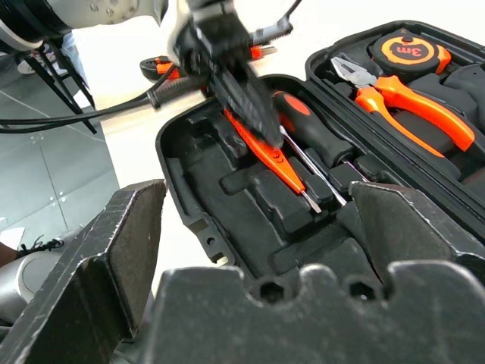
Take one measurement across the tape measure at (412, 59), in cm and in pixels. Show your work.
Real size ~ 6.0 cm
Opposite edges: (376, 42), (440, 73)
Size in pixels = sqrt((440 - 376)**2 + (73 - 42)**2) = 71 px
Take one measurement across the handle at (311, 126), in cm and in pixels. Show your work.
Real size ~ 2.3 cm
Opposite edges: (298, 141), (319, 118)
Size in pixels = sqrt((319 - 298)**2 + (141 - 118)**2) = 31 px
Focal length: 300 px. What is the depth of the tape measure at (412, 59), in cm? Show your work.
Distance from the camera = focal length * real size / size in pixels = 300 * 6.0 / 71 = 25.4 cm
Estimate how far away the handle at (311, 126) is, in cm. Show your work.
Distance from the camera = focal length * real size / size in pixels = 300 * 2.3 / 31 = 22.3 cm
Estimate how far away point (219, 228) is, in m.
0.194
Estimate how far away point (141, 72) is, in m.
0.347
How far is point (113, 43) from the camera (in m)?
0.400
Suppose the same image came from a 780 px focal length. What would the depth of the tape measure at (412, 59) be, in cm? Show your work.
Distance from the camera = focal length * real size / size in pixels = 780 * 6.0 / 71 = 65.9 cm
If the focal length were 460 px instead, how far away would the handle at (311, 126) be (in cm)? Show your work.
Distance from the camera = focal length * real size / size in pixels = 460 * 2.3 / 31 = 34.1 cm
